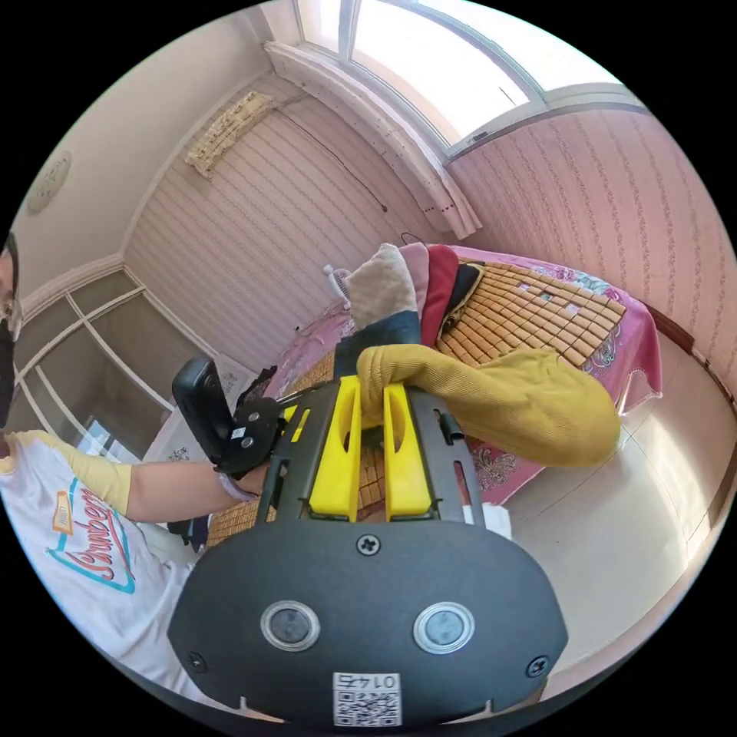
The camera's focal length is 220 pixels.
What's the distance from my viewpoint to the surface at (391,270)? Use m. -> 0.528
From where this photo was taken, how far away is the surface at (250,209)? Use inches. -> 59.3
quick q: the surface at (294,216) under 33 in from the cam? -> no
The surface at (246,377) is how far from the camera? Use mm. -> 2506
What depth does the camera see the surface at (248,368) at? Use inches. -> 102.5
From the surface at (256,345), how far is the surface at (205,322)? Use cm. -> 76.1
